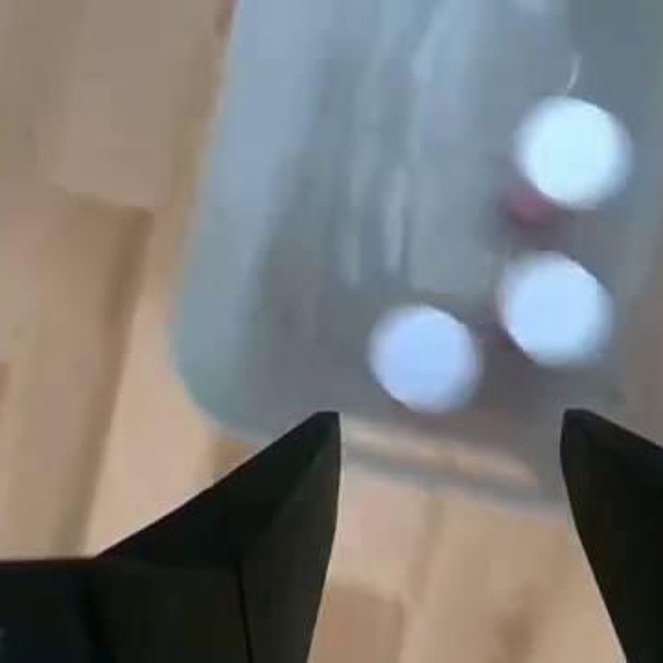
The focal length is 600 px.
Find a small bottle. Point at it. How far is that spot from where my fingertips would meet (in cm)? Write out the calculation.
Where the fingertips would meet: pixel (462, 430), depth ≈ 10.9 cm
Small bottle: pixel (571, 144), depth ≈ 15.1 cm
Forward = object depth - fingertip depth = 15.1 - 10.9 = 4.2 cm
Right of the fingertips ≈ 3.2 cm
Down from the fingertips ≈ -6.5 cm
Distance = sqrt(forward^2 + right^2 + down^2) = sqrt(4.2^2 + 3.2^2 + (-6.5)^2) = 8.4 cm
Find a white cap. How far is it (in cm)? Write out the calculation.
Location: (424, 352)
Opposite edges: (424, 306), (424, 411)
Size in the image = 411 - 306 = 105 px
Real size ≈ 2.8 cm
Distance = focal length * real size / size in the image = 600 * 2.8 / 105 = 16.0 cm
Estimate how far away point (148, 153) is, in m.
0.22
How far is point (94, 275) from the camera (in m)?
0.22
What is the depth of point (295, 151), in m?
0.22
